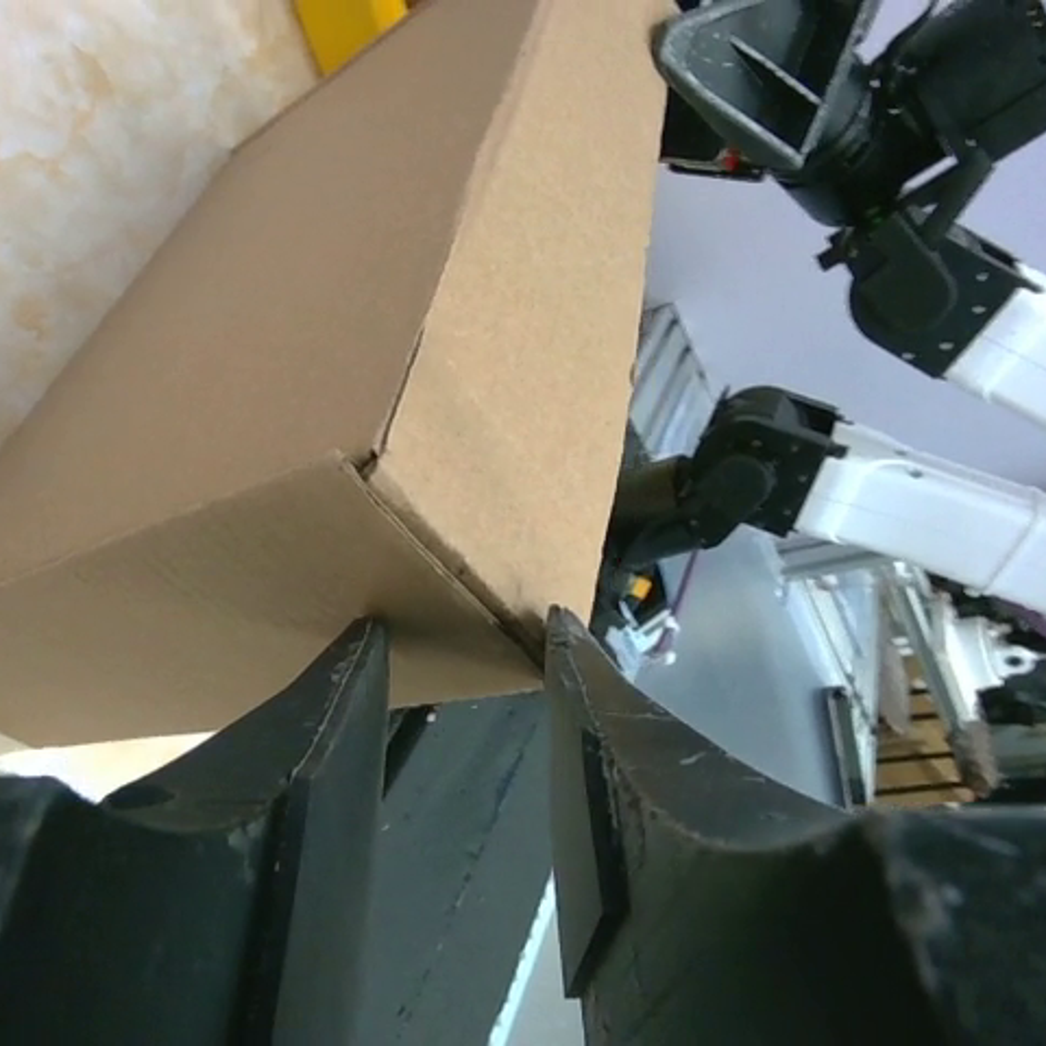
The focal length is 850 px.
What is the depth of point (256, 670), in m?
0.167
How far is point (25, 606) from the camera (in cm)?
17.2
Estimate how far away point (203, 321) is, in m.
0.208
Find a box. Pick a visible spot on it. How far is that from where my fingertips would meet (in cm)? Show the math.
Where the fingertips would meet: pixel (458, 634), depth ≈ 14.9 cm
Box: pixel (347, 408), depth ≈ 12.6 cm
Ahead = object depth - fingertip depth = 12.6 - 14.9 = -2.3 cm
Right of the fingertips ≈ -1.7 cm
Down from the fingertips ≈ -3.6 cm
Total distance = √(ahead² + right² + down²) = √((-2.3)² + (-1.7)² + (-3.6)²) = 4.6 cm
